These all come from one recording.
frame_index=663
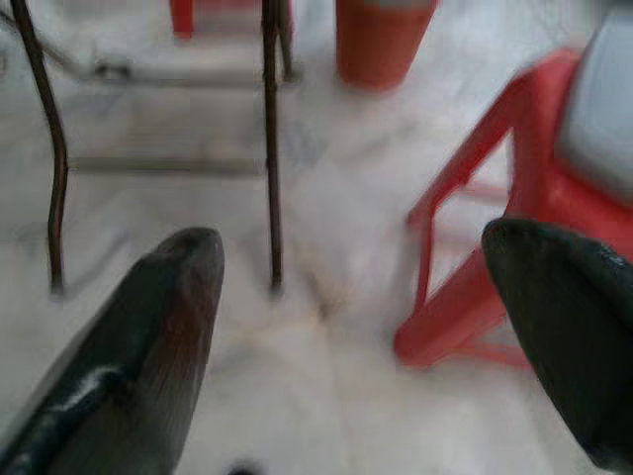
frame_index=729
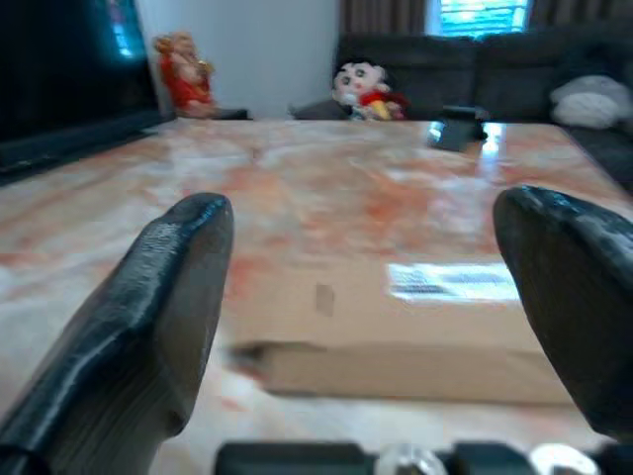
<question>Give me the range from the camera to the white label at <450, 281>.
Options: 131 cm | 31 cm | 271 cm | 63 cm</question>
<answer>31 cm</answer>
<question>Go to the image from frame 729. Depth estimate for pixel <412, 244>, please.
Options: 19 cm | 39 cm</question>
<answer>39 cm</answer>
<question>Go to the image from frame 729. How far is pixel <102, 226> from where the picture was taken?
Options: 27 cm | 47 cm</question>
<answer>47 cm</answer>
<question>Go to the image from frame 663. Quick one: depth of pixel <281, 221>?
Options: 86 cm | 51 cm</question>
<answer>86 cm</answer>
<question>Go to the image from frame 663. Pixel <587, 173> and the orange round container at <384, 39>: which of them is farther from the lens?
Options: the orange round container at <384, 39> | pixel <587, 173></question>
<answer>the orange round container at <384, 39></answer>
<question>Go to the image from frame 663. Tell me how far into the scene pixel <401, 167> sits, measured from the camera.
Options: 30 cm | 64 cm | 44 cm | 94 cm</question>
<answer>94 cm</answer>
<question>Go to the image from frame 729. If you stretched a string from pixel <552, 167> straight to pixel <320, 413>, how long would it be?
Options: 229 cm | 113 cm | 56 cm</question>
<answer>56 cm</answer>
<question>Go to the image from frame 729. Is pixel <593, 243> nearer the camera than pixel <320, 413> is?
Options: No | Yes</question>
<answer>Yes</answer>
